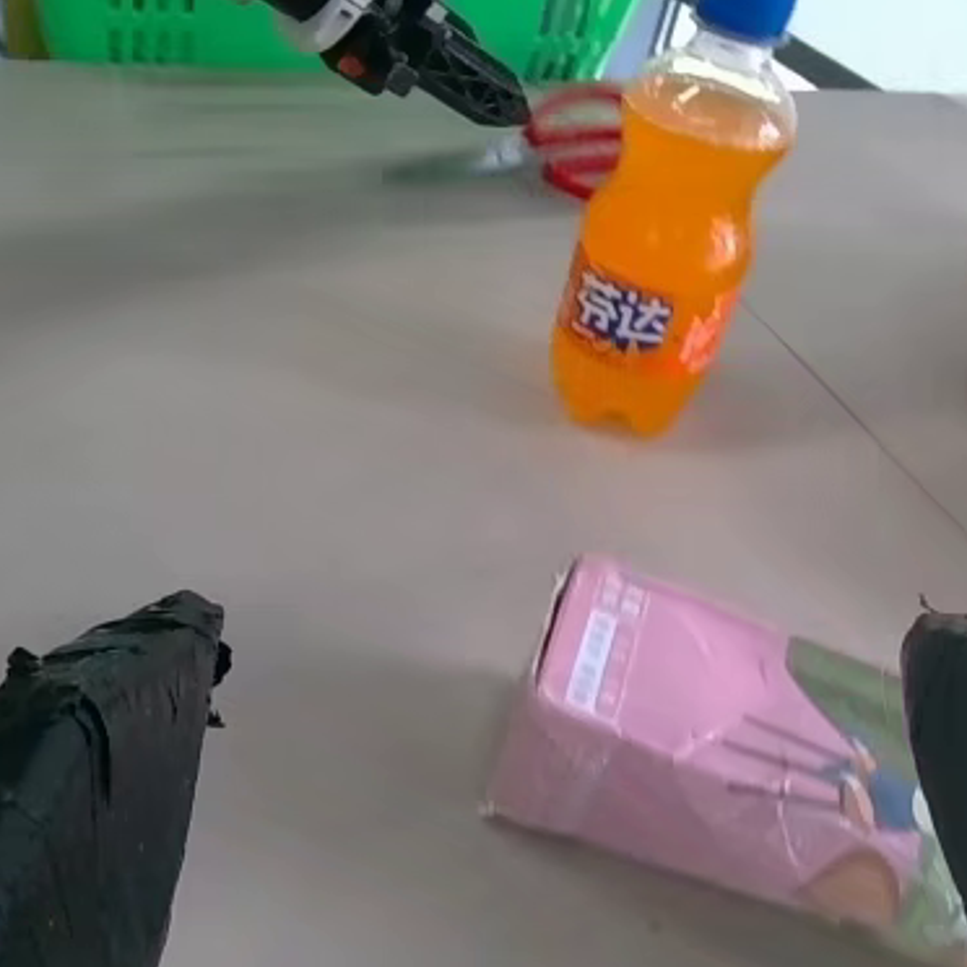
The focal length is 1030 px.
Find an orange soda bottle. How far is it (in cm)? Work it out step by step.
Location: (664, 248)
Endpoints: (612, 174), (750, 218)
Size in the image = sqrt((750 - 612)**2 + (218 - 174)**2) = 145 px
Physical size ~ 4.8 cm
Depth = focal length * physical size / size in the image = 1030 * 4.8 / 145 = 34.1 cm
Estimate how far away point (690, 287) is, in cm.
34.6
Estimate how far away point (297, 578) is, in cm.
31.1
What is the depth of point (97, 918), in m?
0.072
